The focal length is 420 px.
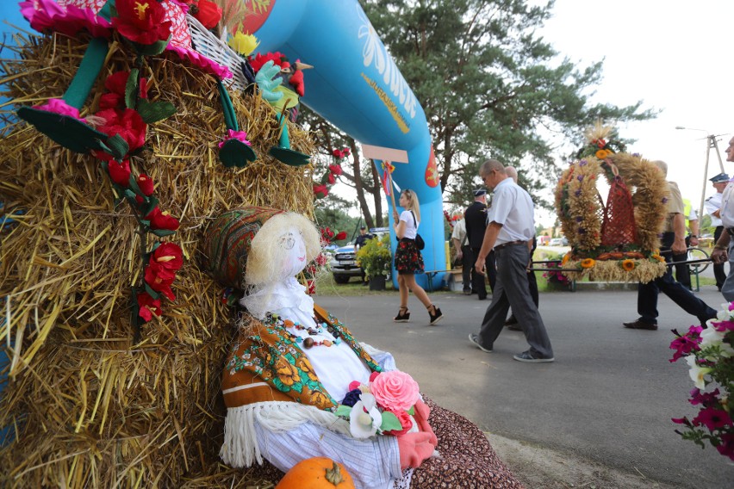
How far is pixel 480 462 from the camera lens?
1.51m

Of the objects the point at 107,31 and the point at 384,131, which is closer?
the point at 107,31

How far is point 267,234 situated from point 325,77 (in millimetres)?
3483

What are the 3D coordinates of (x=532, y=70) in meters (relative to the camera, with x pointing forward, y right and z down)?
(13.30, 5.31, -5.59)

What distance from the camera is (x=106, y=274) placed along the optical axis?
1.20 m

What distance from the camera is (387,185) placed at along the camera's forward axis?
8.31 m

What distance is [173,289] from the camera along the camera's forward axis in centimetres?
135

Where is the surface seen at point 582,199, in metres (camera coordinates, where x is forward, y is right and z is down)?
(4.07, 2.12, -0.44)

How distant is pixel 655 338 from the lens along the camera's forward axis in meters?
4.49

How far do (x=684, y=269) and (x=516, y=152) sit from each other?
6.67 m

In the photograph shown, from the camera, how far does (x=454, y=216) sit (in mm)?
15188

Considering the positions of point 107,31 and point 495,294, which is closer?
point 107,31

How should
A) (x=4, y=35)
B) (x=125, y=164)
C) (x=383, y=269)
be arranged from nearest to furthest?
(x=125, y=164)
(x=4, y=35)
(x=383, y=269)

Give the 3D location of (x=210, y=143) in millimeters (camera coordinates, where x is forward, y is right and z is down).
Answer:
(1462, -551, -356)

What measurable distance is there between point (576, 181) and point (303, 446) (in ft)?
12.6

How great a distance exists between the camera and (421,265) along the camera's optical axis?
571 centimetres

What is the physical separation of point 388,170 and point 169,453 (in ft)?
23.7

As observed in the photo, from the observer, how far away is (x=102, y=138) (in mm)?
1036

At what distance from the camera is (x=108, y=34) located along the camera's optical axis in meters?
1.16

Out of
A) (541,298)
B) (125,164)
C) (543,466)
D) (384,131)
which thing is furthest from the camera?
(541,298)

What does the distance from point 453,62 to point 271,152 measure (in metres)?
13.9

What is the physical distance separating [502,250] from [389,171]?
4.49 metres

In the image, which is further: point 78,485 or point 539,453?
point 539,453
